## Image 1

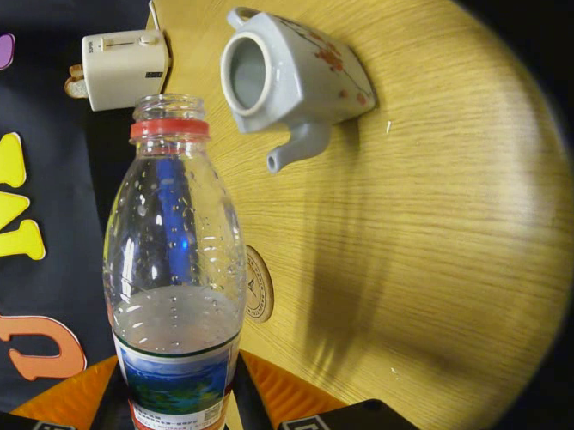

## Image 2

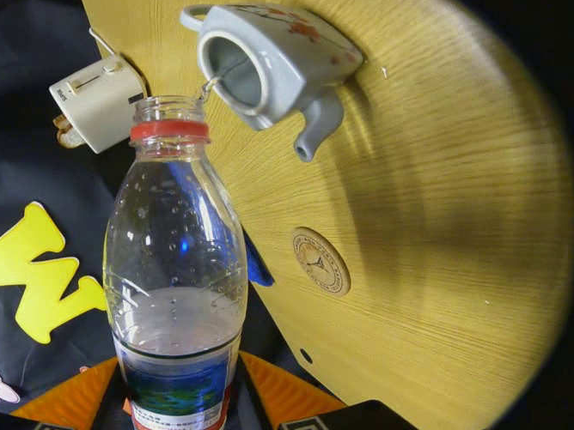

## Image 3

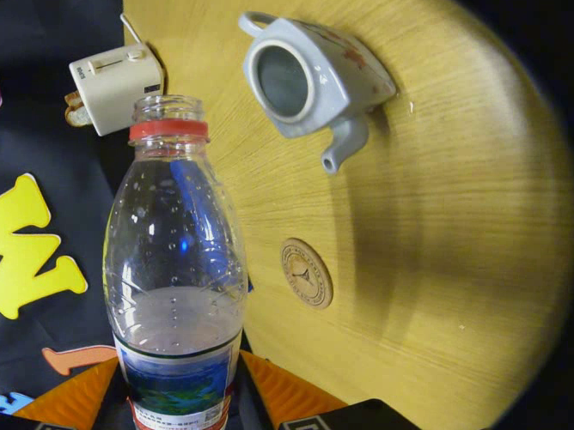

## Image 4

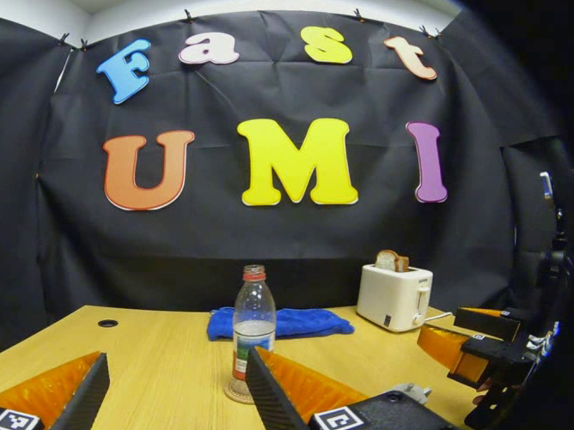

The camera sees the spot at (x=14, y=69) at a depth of 0.484 m.
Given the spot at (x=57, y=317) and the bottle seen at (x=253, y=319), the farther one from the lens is the spot at (x=57, y=317).
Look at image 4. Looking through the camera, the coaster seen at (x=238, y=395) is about 0.295 m away.
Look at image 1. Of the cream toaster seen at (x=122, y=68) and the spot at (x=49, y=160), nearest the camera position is the cream toaster seen at (x=122, y=68).
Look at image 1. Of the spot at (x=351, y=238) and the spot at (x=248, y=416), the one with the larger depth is the spot at (x=351, y=238).
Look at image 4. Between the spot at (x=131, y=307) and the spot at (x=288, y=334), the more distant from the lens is the spot at (x=131, y=307).
